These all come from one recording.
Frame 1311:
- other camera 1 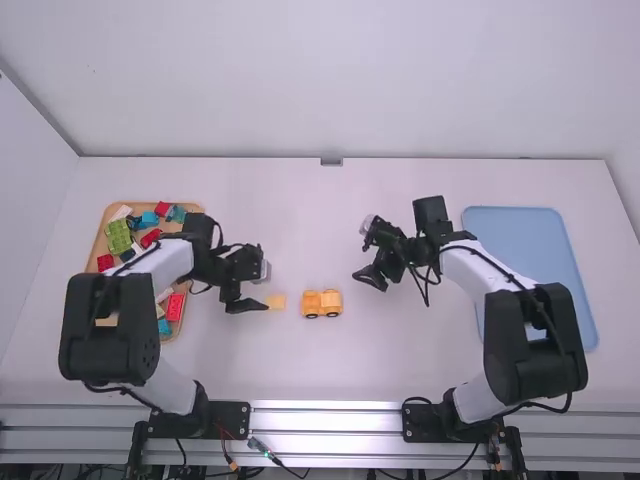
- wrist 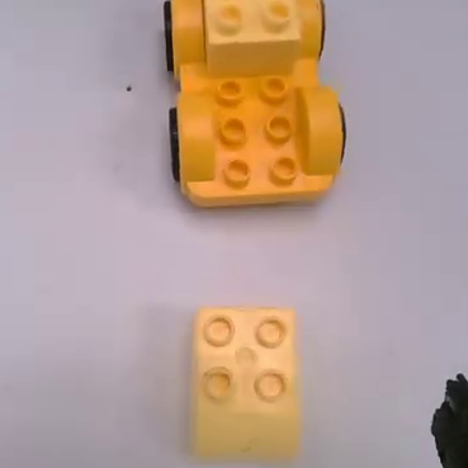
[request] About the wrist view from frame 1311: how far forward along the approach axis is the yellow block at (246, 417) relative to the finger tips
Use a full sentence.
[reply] Only counting the approach direction, the yellow block at (246, 417) is forward of the fingertip plane by 4.0 centimetres.
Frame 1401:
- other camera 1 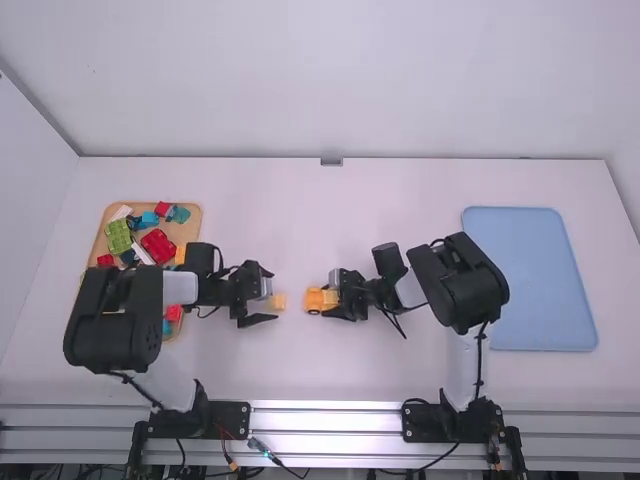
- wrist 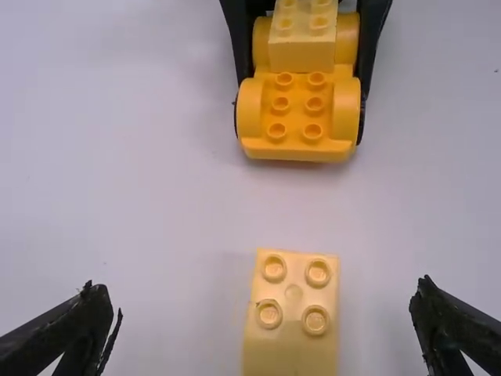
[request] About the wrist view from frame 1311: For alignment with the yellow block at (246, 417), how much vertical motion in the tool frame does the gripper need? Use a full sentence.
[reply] The end-effector-frame vertical offset from the gripper line to the yellow block at (246, 417) comes out to 4.2 centimetres down.
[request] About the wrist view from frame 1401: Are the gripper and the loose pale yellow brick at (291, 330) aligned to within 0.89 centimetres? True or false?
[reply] False
